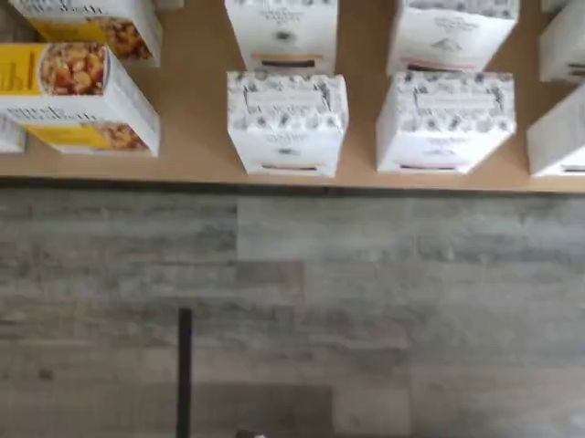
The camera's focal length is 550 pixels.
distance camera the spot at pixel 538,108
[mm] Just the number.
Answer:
755
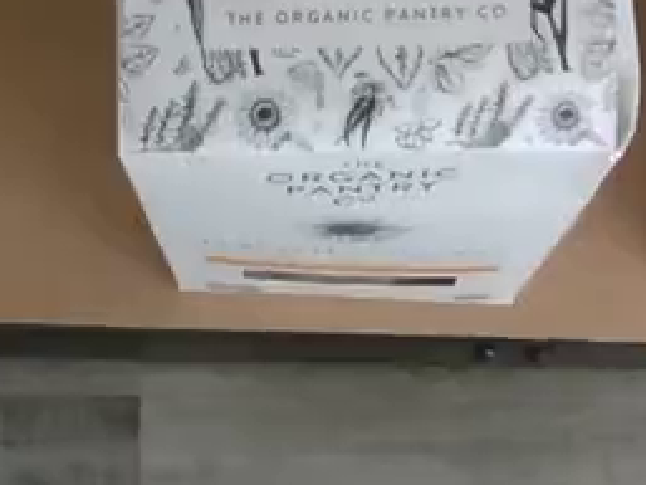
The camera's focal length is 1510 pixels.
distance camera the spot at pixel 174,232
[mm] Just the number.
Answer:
445
